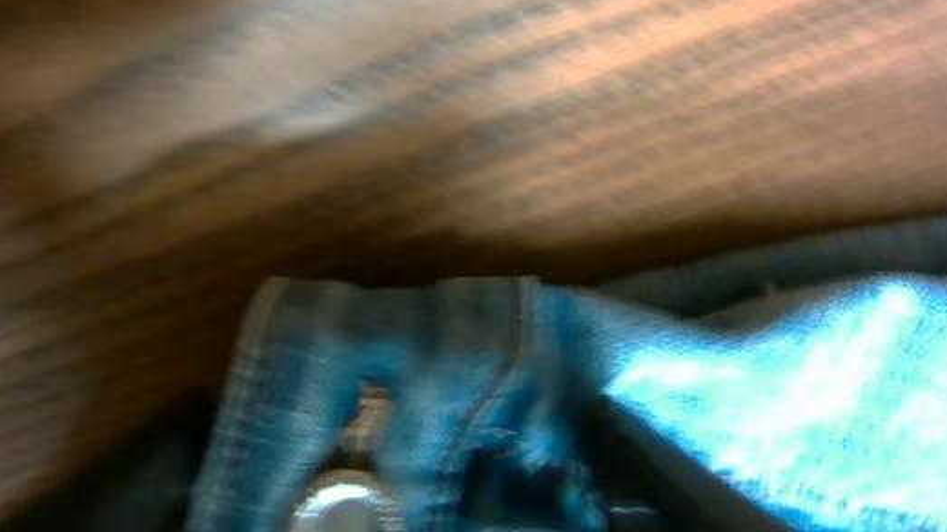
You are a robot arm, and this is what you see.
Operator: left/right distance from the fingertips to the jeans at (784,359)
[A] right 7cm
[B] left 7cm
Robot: A
